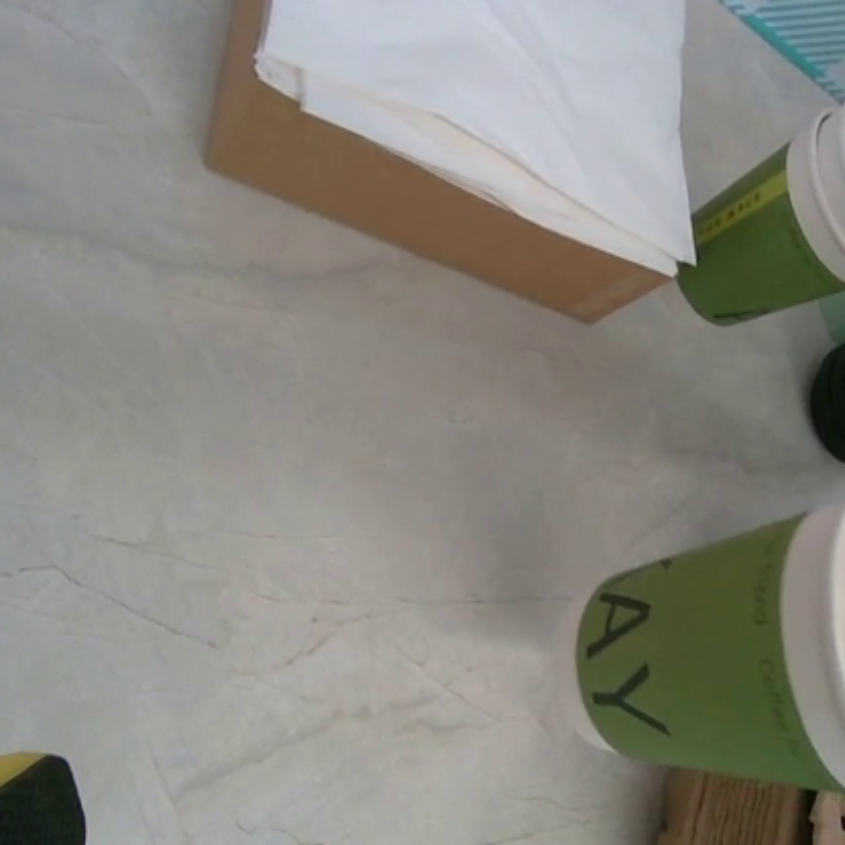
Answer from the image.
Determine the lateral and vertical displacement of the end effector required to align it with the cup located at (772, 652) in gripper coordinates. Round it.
It's 3 in to the right and 2 in down in the gripper's frame.
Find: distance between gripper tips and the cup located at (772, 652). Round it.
Around 5 in to the cup located at (772, 652).
